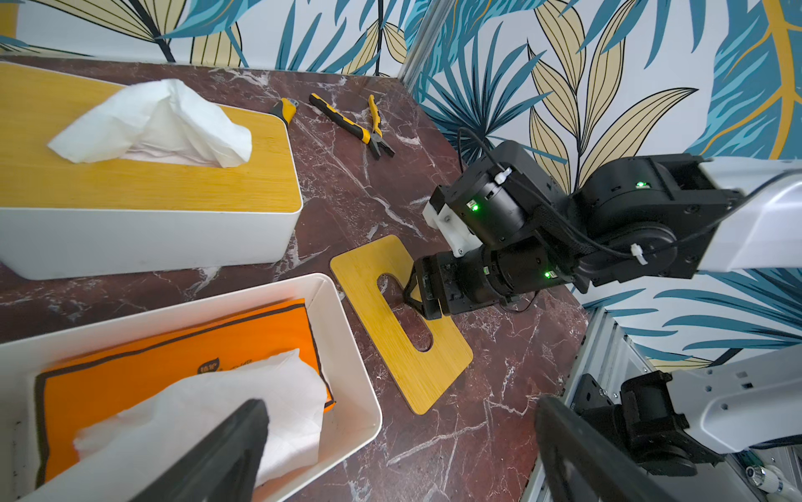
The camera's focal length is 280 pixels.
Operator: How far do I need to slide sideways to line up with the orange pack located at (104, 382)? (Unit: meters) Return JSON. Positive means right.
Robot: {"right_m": -0.175}
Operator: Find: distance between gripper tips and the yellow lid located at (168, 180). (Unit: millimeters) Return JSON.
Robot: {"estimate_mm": 247}
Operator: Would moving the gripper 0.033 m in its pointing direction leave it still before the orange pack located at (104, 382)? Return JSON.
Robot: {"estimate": true}
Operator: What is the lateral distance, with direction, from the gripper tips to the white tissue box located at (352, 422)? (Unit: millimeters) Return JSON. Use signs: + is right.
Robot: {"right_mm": -40}
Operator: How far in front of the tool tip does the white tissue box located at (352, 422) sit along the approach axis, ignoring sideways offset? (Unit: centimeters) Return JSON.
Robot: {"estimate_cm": 8.6}
